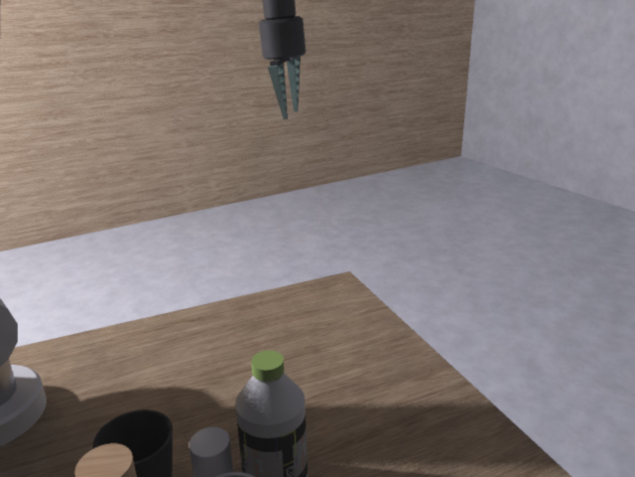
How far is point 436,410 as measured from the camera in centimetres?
67.6

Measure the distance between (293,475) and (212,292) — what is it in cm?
186.5

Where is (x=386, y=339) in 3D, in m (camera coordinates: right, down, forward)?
(0.101, 0.148, 0.815)

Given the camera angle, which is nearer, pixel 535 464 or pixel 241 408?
pixel 241 408

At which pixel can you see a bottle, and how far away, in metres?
(272, 420), 0.505 metres

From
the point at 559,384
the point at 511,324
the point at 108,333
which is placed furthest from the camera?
the point at 511,324

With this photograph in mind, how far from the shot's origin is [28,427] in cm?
65.4

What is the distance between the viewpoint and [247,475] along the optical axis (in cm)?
46.6

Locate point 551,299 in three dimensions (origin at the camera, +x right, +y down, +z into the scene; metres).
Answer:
(0.947, 0.247, 2.249)

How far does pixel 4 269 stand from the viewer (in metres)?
2.59

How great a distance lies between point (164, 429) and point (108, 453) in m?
0.26

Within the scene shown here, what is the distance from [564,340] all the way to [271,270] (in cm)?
124.0

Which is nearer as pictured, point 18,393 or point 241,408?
point 241,408

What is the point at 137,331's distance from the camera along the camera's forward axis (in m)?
0.85

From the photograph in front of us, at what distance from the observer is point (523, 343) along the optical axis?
1978mm

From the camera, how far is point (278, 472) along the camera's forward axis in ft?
1.74

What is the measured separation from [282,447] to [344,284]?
472 mm

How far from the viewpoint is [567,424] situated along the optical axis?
1.61m
